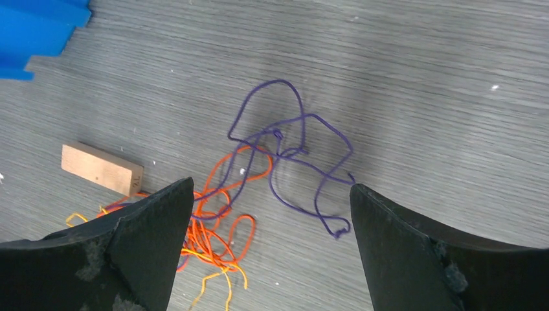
In reality, the tan block is 2.8cm wide.
From the camera's viewpoint, the farther of the blue bin and the tan block is the tan block.
The vector from the blue bin at [39, 22] to the tan block at [88, 162] has a length of 11.1cm.
